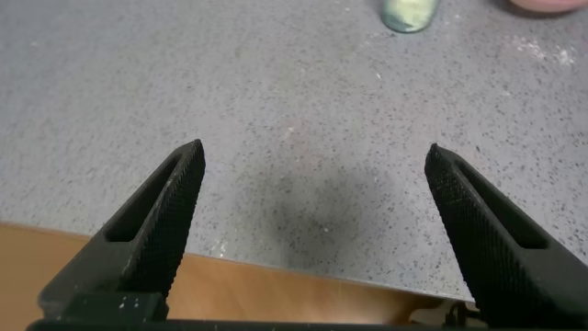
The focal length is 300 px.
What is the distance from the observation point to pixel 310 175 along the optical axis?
13.46 inches

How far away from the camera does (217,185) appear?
35.6 centimetres

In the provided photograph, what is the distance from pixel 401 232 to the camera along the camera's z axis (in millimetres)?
301

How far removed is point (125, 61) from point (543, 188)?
0.578 metres

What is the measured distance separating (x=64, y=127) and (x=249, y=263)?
35.3 cm

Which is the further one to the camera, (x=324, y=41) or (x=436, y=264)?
(x=324, y=41)

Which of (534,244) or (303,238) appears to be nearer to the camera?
(534,244)

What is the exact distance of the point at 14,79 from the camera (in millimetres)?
499

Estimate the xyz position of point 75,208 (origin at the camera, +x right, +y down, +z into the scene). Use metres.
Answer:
(-0.272, 0.056, 0.377)

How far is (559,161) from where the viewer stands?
303 millimetres

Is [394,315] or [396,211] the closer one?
[394,315]

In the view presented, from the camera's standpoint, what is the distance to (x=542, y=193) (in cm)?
29.3

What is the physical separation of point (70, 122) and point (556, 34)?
666 mm

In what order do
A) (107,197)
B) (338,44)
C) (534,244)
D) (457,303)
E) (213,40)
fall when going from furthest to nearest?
1. (213,40)
2. (338,44)
3. (107,197)
4. (457,303)
5. (534,244)

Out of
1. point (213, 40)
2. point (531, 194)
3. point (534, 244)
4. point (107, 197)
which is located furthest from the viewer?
point (213, 40)

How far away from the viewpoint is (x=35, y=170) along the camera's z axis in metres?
0.413

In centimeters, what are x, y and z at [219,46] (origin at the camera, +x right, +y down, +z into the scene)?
(-10.5, -17.9, 44.9)

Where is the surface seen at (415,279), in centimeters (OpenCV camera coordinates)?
(12.2, 11.0, 28.2)

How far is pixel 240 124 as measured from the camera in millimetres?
385

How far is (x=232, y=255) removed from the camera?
31.9 cm

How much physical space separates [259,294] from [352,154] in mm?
182

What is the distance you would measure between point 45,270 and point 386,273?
391mm

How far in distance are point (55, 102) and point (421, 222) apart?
548 millimetres
